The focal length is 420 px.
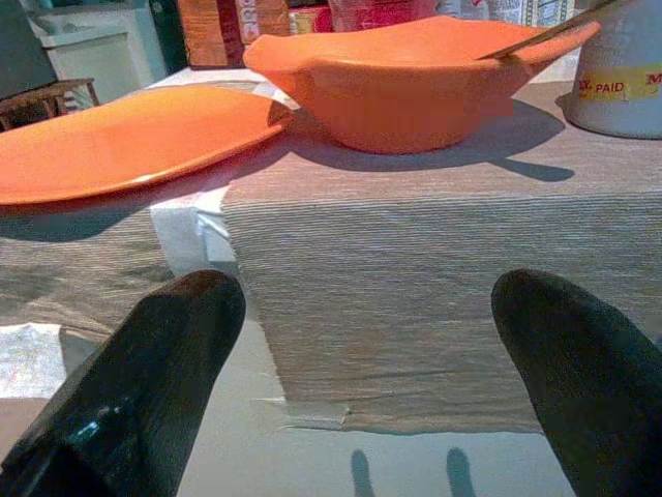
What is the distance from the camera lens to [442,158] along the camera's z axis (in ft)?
0.78

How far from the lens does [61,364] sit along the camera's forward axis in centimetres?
28.1

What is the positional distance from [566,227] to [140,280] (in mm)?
223

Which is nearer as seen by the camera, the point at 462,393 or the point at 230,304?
the point at 230,304

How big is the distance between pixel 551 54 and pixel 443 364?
183mm

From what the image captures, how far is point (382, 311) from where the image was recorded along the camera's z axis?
242mm

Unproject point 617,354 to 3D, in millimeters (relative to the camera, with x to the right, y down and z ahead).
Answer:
(43, 16, 64)

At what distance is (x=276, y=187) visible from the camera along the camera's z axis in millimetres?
221

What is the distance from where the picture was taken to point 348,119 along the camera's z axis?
221 millimetres

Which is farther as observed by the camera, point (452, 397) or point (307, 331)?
point (452, 397)

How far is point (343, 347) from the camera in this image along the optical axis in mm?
266

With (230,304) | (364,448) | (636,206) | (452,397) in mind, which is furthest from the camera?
(364,448)

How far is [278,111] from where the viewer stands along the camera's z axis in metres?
0.31

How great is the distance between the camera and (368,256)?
0.22 meters

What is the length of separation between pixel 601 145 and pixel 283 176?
17.8 centimetres

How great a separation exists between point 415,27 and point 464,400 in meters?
0.28

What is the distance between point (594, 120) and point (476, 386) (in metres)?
0.18

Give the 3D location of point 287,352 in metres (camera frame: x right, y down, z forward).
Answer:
(-0.032, 0.069, 0.277)

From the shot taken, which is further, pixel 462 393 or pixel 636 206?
pixel 462 393

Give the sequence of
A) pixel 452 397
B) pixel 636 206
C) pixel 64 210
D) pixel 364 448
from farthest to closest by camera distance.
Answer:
pixel 364 448, pixel 452 397, pixel 64 210, pixel 636 206

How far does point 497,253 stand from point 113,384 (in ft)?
0.62

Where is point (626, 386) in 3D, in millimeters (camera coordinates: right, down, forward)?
(42, 20, 60)

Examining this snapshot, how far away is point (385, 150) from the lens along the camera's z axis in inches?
9.66
